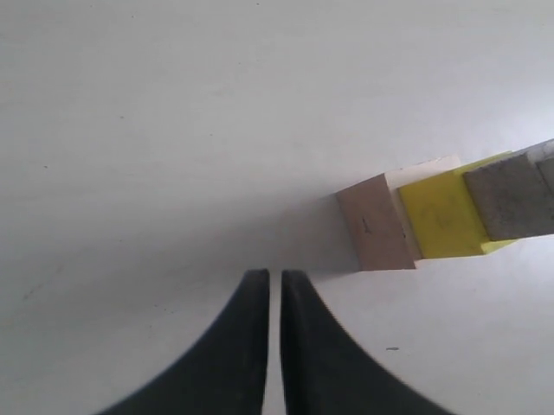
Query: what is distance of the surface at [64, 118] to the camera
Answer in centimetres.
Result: about 35.0 cm
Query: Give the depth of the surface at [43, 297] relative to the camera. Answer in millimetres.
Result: about 317 mm
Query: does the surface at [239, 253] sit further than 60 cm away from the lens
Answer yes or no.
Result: no
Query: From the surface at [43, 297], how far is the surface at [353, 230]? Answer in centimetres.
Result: about 26.3 cm
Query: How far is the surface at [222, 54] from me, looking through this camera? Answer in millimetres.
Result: about 412 mm
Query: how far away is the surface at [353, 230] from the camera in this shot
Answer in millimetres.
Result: about 405 mm
